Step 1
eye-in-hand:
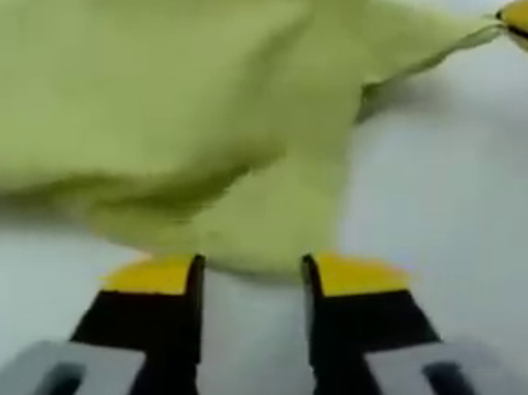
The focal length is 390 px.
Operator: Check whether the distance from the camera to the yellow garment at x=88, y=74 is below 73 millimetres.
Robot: no
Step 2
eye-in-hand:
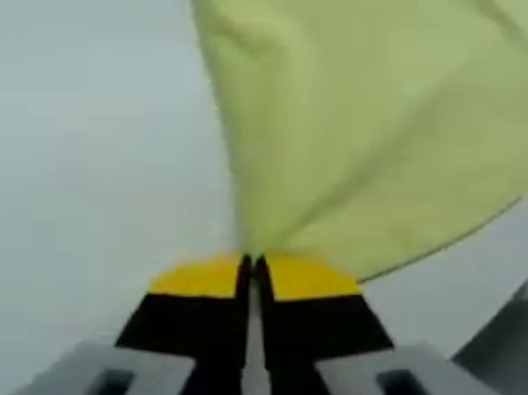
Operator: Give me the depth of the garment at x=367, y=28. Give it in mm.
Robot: 180 millimetres
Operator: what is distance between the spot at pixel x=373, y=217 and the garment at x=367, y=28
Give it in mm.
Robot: 95 millimetres
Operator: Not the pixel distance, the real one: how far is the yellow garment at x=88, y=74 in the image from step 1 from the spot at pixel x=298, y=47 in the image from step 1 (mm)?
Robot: 85 millimetres
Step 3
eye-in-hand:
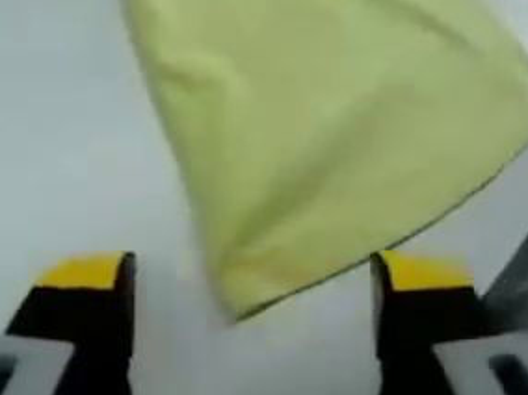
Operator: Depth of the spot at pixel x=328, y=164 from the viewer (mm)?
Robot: 190 millimetres
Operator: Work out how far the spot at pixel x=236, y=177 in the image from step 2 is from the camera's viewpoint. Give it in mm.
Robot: 143 millimetres
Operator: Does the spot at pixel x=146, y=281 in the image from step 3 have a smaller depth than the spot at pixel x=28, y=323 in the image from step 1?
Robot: no
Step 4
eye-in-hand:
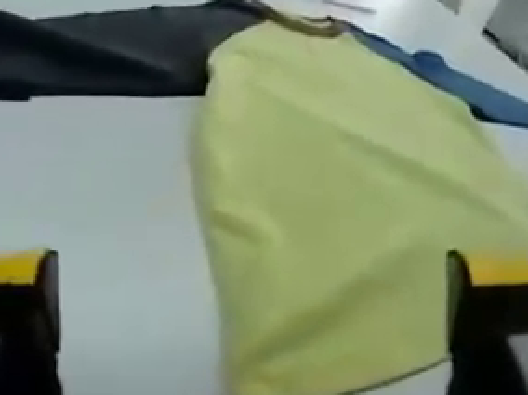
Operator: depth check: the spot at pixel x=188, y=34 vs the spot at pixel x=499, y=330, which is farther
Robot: the spot at pixel x=188, y=34
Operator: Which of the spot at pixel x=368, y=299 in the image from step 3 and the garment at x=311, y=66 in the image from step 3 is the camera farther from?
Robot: the garment at x=311, y=66 in the image from step 3
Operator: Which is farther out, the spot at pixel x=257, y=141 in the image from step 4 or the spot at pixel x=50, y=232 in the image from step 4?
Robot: the spot at pixel x=257, y=141 in the image from step 4
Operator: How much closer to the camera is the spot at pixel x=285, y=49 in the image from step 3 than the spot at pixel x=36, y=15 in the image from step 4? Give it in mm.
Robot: 88 millimetres
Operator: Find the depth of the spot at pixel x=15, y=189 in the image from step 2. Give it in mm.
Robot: 112 millimetres
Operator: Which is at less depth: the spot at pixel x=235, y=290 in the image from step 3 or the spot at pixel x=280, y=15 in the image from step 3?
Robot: the spot at pixel x=235, y=290 in the image from step 3
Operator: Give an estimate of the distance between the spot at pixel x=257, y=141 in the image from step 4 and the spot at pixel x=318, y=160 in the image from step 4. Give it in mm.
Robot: 49 millimetres
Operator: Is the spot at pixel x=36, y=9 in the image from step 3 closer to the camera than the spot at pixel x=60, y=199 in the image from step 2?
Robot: no
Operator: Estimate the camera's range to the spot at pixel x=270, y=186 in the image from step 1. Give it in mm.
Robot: 152 millimetres
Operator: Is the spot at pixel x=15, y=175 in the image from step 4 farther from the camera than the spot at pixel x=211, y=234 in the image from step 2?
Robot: yes
